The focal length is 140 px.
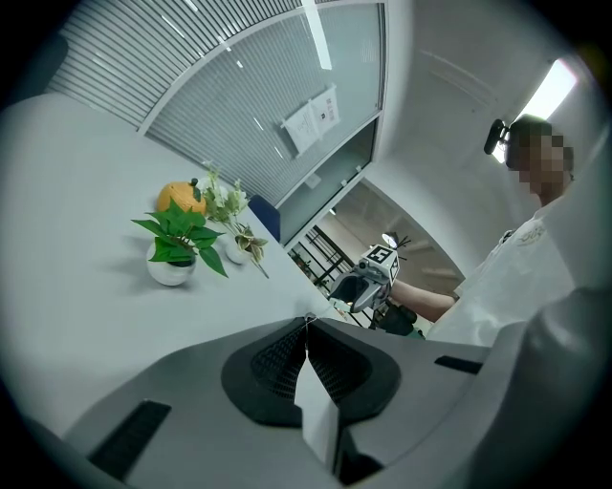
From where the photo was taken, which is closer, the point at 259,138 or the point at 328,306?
the point at 328,306

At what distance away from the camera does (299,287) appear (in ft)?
1.546

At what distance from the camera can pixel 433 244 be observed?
1841mm

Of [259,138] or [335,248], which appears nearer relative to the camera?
[259,138]

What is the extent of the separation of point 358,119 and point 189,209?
1631 mm

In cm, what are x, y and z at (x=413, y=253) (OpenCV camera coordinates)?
(277.3, 14.9, 316.8)

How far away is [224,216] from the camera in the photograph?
1.260 feet

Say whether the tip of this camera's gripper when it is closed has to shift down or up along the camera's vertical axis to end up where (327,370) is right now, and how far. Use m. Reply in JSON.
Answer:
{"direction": "down", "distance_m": 0.027}

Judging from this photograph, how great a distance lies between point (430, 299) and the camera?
0.326 m

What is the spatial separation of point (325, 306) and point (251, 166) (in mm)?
921

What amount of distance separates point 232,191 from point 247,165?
58.7 cm

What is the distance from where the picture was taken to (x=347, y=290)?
0.360 metres

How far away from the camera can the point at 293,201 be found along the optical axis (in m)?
2.109

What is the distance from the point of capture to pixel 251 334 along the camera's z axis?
7.4cm

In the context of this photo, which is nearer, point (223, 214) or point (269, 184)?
point (223, 214)

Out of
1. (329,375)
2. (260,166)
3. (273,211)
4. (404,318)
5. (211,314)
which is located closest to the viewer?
(329,375)

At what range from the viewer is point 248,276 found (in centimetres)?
30.2

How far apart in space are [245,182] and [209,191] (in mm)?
699

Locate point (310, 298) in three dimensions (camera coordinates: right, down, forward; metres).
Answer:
(0.020, 0.170, 0.468)

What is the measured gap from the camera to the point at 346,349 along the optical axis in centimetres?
6.4

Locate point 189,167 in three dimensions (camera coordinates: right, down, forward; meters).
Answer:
(-0.490, -0.344, 0.476)

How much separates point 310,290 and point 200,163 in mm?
829

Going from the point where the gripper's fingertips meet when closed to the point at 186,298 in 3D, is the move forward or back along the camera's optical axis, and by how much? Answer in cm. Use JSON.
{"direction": "forward", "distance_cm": 4.2}

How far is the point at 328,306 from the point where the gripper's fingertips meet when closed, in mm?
480

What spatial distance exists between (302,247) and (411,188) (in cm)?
209.5

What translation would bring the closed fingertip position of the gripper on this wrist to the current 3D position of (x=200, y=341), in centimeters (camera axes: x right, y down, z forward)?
(-12.6, 5.4, 1.6)

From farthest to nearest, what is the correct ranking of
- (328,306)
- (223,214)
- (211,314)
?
(328,306), (223,214), (211,314)
